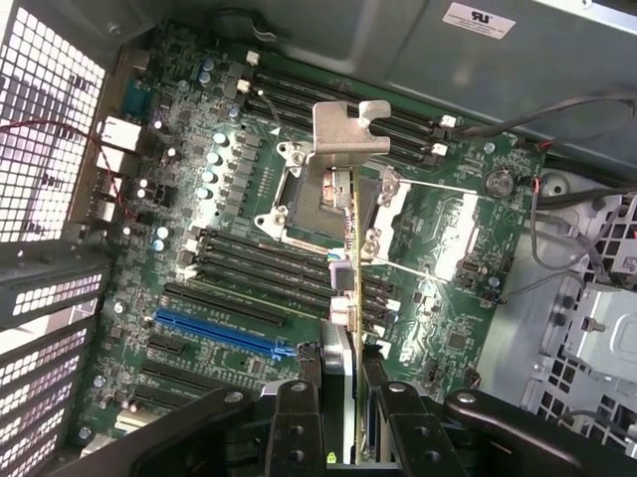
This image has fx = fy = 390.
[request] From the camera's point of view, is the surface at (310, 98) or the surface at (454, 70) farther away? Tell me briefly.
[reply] The surface at (310, 98), it's more distant.
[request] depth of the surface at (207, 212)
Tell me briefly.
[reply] Around 28.8 centimeters.
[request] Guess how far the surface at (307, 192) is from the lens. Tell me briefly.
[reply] I'd estimate 28.7 centimeters.
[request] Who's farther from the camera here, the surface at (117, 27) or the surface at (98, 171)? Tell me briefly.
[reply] The surface at (98, 171) is further.
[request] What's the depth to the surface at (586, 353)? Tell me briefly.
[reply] The surface at (586, 353) sits about 21.9 centimeters away.
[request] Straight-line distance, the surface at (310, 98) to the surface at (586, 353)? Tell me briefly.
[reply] Straight line: 23.9 centimeters.
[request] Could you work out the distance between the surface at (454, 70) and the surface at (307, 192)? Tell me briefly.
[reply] I'd say 12.4 centimeters.
